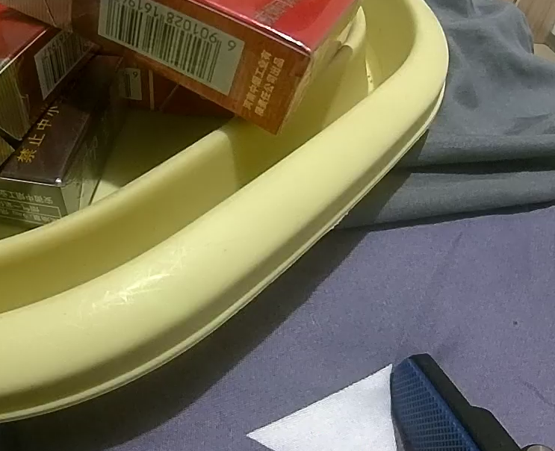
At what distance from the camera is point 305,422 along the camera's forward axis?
0.11 m

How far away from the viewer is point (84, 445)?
9.2 centimetres

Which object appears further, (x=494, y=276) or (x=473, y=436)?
(x=494, y=276)

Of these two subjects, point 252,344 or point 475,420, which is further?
point 252,344

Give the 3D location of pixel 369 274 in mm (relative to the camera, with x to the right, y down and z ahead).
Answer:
(27, 14, 135)

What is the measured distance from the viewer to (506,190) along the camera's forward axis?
0.547ft

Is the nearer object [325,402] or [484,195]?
[325,402]

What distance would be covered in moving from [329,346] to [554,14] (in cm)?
195.0

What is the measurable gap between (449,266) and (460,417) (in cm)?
6.3

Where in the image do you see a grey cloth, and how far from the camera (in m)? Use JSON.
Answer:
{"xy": [497, 92], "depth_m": 0.195}

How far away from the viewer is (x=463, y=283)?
0.14 meters

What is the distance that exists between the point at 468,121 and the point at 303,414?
135 mm

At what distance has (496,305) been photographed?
0.14 meters

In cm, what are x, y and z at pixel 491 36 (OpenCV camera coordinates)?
(12.3, -10.2, 22.4)

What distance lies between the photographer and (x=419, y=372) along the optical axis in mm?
103

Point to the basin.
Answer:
(123, 315)

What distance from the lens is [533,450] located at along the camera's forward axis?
75mm

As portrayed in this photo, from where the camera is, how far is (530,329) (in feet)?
0.43

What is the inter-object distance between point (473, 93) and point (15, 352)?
19.8 cm
